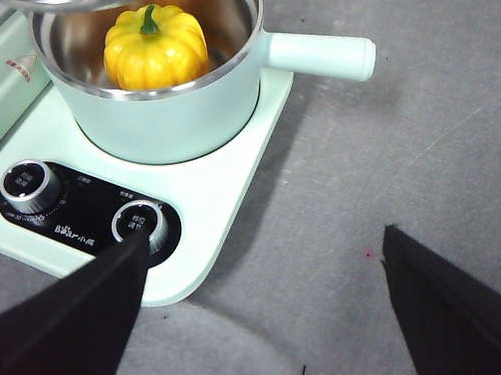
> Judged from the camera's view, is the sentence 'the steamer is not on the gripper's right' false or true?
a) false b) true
b
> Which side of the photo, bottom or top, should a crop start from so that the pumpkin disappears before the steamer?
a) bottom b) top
b
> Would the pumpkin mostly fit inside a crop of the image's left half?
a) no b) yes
b
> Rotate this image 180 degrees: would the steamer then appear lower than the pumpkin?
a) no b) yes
a
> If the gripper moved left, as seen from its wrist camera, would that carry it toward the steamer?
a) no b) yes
b
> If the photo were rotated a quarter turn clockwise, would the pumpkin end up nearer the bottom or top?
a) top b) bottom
a
